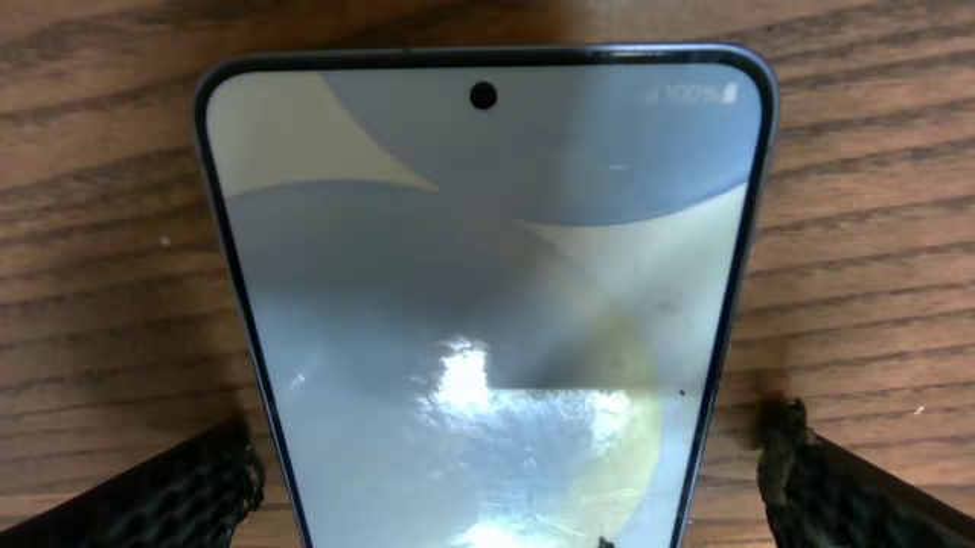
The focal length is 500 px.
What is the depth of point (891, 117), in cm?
7.2
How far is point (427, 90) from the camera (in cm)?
6.5
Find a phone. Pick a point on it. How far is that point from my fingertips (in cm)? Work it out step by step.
Where the fingertips would meet: pixel (483, 450), depth ≈ 9.5 cm
Phone: pixel (485, 203), depth ≈ 7.1 cm
Ahead = object depth - fingertip depth = 7.1 - 9.5 = -2.4 cm
Right of the fingertips ≈ 0.0 cm
Down from the fingertips ≈ -4.4 cm
Distance = √(ahead² + right² + down²) = √((-2.4)² + 0.0² + (-4.4)²) = 5.0 cm
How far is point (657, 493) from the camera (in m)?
0.097
